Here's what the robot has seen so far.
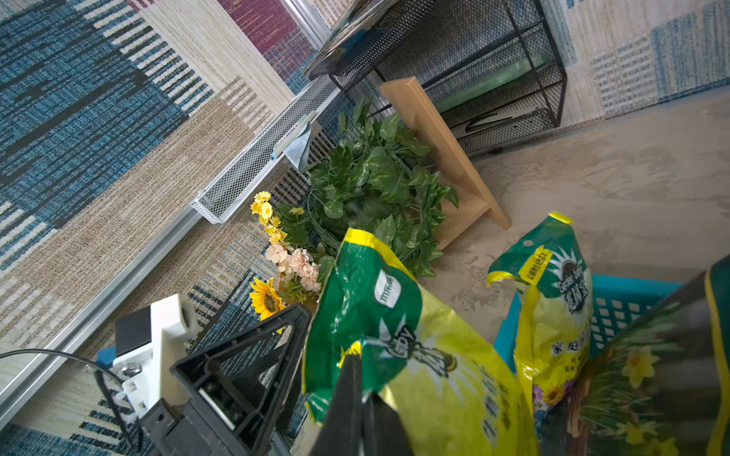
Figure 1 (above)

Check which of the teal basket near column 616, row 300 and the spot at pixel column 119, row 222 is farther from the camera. the spot at pixel column 119, row 222
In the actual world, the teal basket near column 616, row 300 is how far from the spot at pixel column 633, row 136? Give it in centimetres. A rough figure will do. about 35 centimetres
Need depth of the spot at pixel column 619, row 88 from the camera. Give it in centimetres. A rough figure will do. about 45 centimetres
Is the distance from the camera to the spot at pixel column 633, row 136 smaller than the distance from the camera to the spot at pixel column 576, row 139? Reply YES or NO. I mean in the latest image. YES
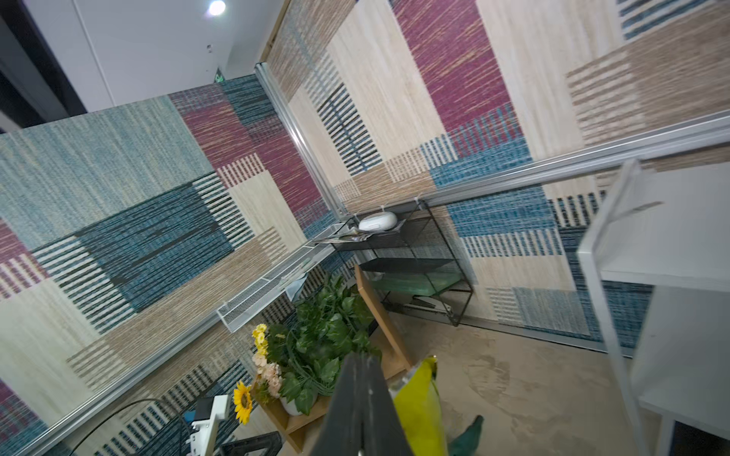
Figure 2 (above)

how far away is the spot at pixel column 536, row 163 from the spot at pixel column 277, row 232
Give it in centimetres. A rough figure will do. about 72 centimetres
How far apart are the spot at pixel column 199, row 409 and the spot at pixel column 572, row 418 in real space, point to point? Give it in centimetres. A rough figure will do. about 64 centimetres
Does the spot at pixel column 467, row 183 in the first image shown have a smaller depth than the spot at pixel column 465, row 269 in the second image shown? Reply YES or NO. YES
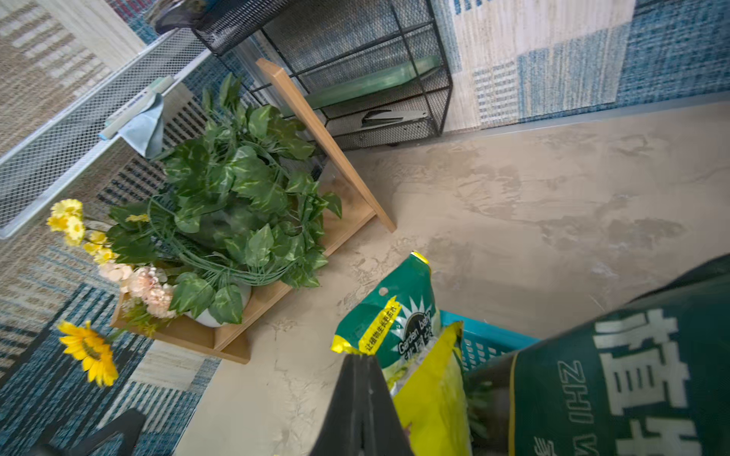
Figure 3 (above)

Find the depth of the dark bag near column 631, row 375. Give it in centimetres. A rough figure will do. about 9 centimetres
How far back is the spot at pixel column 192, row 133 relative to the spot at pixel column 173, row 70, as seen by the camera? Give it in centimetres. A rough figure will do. about 9 centimetres
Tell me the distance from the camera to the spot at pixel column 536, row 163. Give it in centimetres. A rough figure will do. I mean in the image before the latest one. about 47 centimetres
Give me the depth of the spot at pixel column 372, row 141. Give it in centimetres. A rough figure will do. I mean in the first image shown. about 44 centimetres
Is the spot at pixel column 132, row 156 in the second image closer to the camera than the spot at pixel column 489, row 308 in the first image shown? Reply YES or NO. NO
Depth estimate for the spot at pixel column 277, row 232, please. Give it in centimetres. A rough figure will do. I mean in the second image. about 85 centimetres
